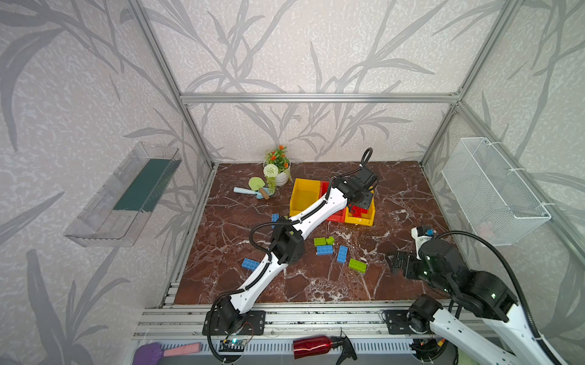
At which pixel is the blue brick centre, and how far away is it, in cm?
(322, 250), 90.5 cm
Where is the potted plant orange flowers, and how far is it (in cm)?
(277, 168), 101.0 cm
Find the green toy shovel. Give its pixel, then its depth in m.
(256, 184), 1.139 m
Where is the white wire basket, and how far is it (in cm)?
(507, 216), 61.7 cm
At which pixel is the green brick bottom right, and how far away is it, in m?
(359, 266), 0.859 m
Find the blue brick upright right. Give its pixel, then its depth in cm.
(342, 252), 89.7 cm
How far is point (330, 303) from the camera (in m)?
0.81
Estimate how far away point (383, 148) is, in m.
1.21
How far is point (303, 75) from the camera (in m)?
0.91
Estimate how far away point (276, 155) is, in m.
1.04
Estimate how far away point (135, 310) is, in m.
0.74
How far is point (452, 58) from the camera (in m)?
0.86
